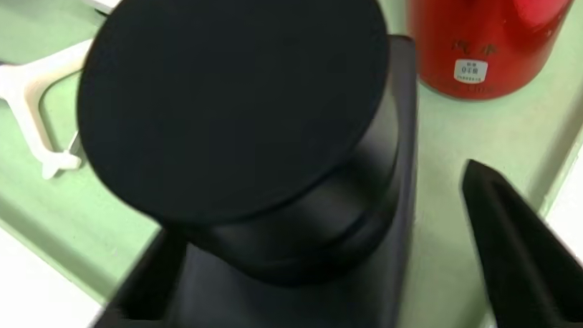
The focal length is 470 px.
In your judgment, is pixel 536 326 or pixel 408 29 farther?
pixel 408 29

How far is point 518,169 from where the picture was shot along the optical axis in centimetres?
17.0

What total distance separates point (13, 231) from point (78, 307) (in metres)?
0.047

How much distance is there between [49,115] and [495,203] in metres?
0.203

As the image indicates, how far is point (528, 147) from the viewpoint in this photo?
17.3 centimetres

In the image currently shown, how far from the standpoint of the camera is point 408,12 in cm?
16.2

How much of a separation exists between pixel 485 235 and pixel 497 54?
6.8cm

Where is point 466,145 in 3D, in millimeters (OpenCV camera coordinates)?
(68, -7, 179)

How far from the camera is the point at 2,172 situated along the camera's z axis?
0.716 feet

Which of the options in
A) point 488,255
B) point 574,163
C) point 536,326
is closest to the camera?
point 536,326

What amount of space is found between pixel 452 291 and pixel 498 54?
81mm

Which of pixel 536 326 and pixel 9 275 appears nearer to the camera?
pixel 536 326

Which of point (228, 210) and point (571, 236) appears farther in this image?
point (571, 236)

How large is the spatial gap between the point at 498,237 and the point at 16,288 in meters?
0.189

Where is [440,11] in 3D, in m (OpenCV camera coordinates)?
(0.046, -0.046, 0.144)

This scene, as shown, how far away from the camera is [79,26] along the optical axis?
24.6 centimetres

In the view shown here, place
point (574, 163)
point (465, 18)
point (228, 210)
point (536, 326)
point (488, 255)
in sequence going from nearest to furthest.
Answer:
point (228, 210)
point (536, 326)
point (488, 255)
point (465, 18)
point (574, 163)

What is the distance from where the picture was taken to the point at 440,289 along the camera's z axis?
6.24 inches

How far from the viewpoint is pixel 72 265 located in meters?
0.191

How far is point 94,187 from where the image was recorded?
0.672ft

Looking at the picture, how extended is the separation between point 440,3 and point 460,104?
5.6 cm

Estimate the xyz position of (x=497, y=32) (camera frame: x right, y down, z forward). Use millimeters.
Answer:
(63, -40, 143)

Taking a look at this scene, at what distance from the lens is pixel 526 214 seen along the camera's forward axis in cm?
10.7
